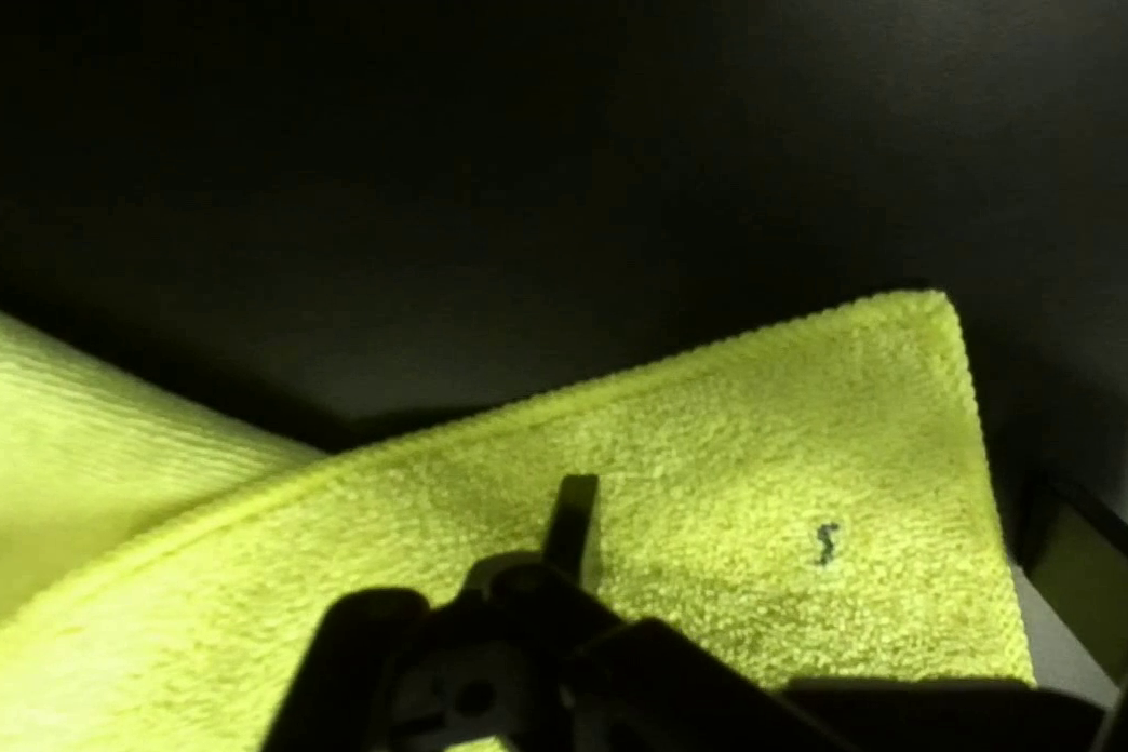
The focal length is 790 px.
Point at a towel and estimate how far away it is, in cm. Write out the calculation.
Position in the image: (778, 446)
Opposite edges: (36, 597), (988, 483)
Size in pixels = √((988 - 36)² + (597 - 483)²) = 959 px
Physical size ≈ 19.7 cm
Depth = focal length × physical size / size in pixels = 790 × 19.7 / 959 = 16.2 cm
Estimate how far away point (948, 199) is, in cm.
14.8
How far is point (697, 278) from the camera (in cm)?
15.5
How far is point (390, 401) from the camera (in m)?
0.166
